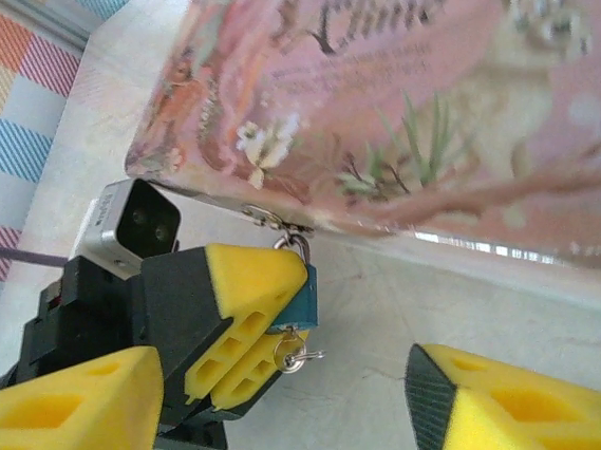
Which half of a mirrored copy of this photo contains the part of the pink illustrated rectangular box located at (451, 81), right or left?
left
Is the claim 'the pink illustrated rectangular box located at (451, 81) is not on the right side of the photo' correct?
no
